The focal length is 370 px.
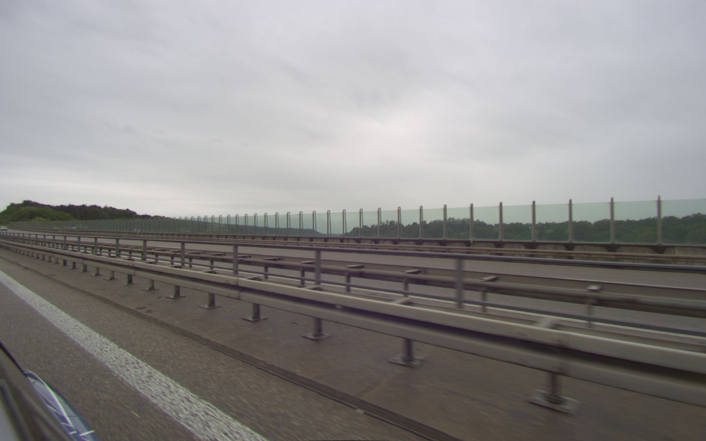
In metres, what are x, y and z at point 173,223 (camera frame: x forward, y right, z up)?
(57.32, -27.20, -0.61)

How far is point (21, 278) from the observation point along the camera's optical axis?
37.7 ft

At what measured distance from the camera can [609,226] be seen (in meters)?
20.3

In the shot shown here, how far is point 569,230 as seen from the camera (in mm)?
21318

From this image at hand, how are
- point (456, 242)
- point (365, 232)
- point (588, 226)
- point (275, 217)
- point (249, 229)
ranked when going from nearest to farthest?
point (588, 226)
point (456, 242)
point (365, 232)
point (275, 217)
point (249, 229)

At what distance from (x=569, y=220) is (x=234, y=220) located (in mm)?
36251

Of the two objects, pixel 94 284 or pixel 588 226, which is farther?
pixel 588 226

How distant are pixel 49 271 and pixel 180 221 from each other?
4605 cm

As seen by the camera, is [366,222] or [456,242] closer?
[456,242]

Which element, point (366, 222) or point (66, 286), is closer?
point (66, 286)

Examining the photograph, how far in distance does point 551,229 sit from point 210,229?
41.7 metres

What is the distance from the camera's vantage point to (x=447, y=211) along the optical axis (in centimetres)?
2674

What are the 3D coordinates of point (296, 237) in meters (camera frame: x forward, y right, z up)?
(37.69, -5.27, -1.81)

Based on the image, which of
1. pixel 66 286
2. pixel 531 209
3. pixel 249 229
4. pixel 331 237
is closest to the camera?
pixel 66 286

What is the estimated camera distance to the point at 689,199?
18105mm

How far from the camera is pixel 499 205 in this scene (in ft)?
79.1

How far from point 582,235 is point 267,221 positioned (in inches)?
1200

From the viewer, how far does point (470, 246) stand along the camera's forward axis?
25264 mm

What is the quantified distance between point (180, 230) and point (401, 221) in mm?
40094

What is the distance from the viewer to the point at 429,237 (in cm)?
2764

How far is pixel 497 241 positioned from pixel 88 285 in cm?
2224

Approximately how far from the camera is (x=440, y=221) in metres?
26.9

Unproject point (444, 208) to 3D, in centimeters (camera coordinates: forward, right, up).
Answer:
(2683, 711, 74)
